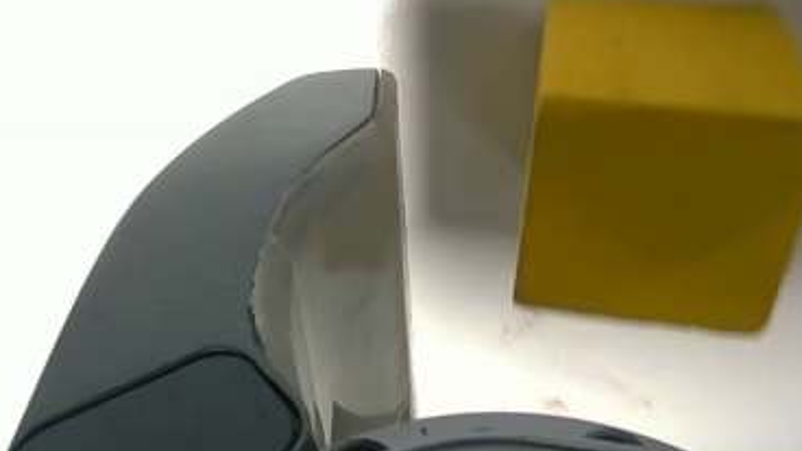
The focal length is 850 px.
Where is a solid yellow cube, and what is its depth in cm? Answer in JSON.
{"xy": [683, 114], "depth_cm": 11.8}
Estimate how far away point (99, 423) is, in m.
0.070
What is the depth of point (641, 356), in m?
0.194
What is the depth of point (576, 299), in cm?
13.8
